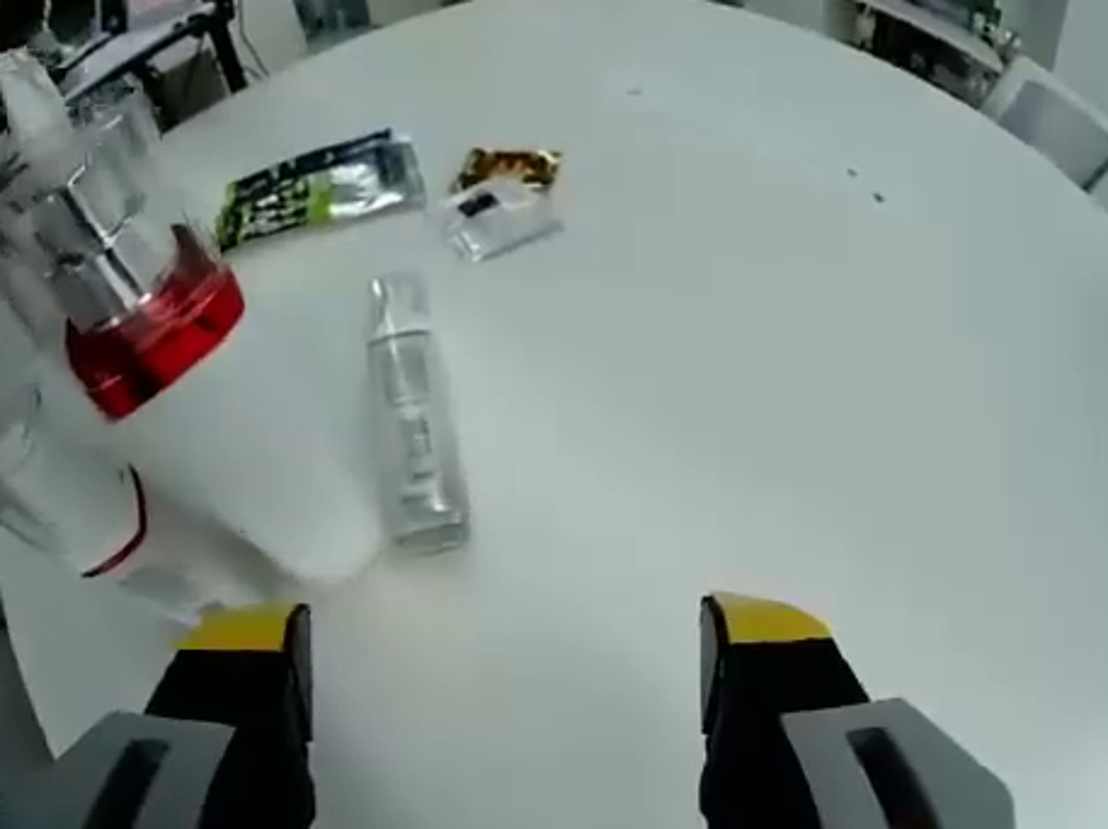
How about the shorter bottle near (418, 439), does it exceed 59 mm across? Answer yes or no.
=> No
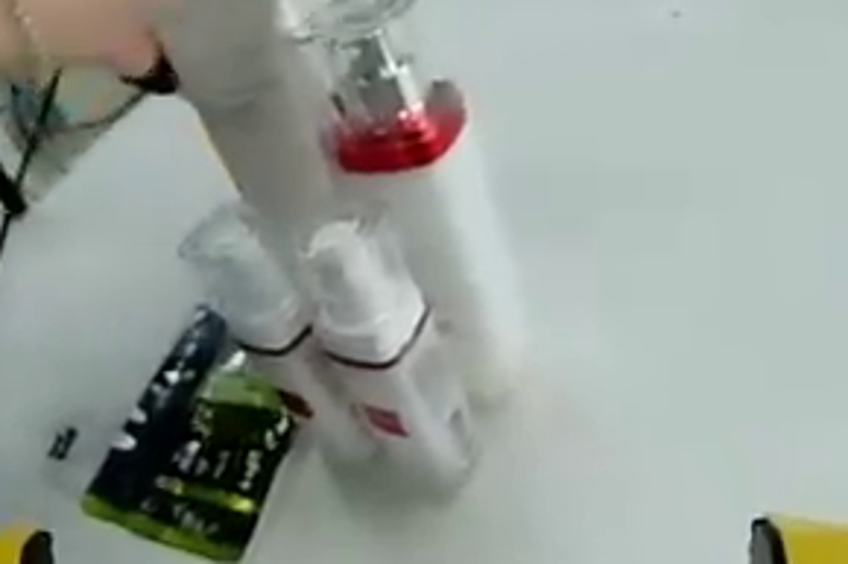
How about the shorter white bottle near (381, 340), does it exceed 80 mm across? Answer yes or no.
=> No
